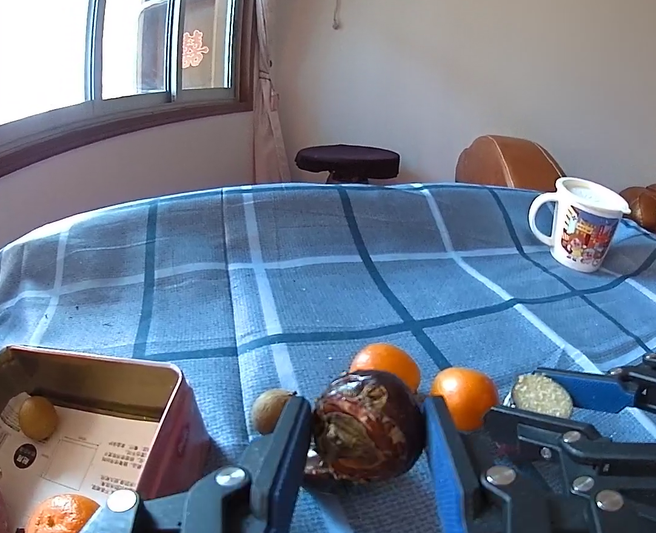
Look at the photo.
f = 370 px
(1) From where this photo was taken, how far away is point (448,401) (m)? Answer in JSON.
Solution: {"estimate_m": 0.2}
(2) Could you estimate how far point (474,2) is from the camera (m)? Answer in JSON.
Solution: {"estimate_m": 1.8}
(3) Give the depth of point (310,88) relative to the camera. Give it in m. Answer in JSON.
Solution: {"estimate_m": 2.3}
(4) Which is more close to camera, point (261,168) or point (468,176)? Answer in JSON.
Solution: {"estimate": "point (468,176)"}
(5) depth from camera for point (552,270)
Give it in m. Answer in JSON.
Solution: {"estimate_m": 0.4}
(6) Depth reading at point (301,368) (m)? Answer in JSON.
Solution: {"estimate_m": 0.2}
